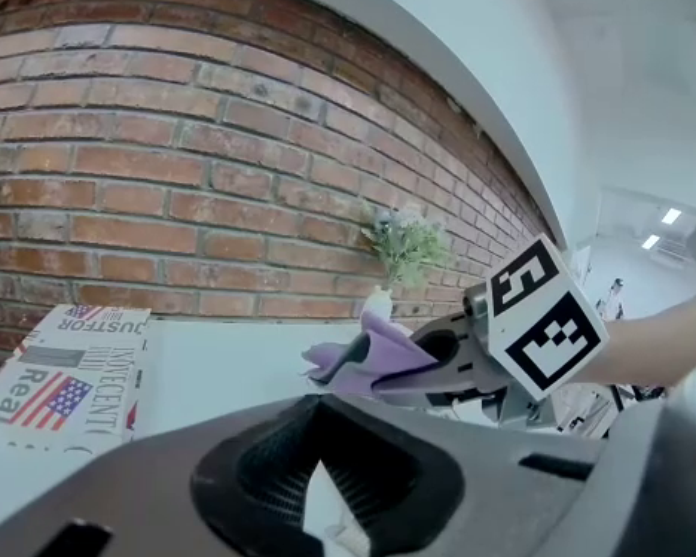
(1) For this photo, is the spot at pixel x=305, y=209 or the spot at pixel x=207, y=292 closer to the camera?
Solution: the spot at pixel x=207, y=292
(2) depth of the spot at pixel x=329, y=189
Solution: It's about 45.1 centimetres away.
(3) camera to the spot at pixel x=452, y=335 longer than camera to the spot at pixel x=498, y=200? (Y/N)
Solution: N.
